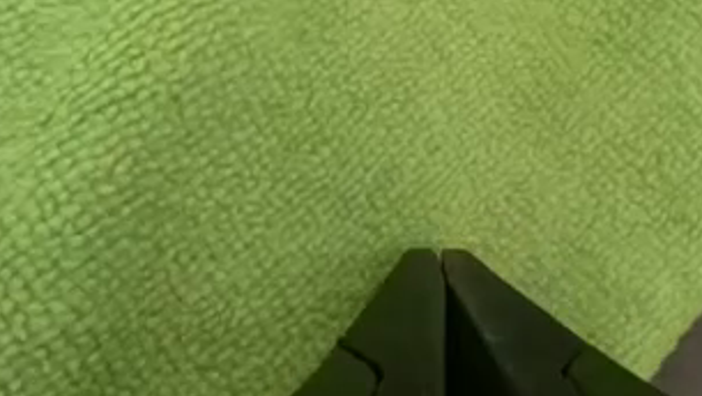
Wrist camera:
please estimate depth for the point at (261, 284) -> 0.105 meters
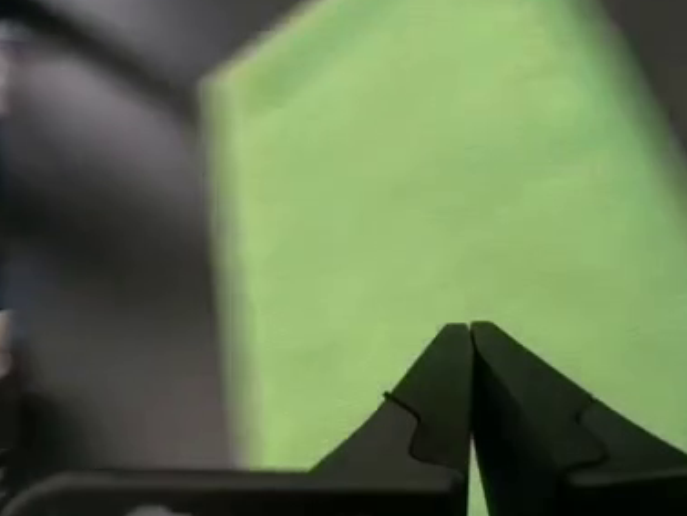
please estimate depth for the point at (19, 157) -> 0.450 meters
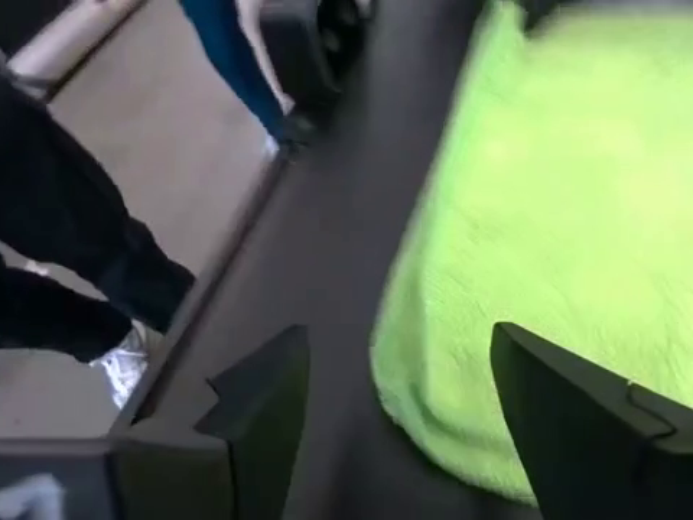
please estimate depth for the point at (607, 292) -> 0.150 meters
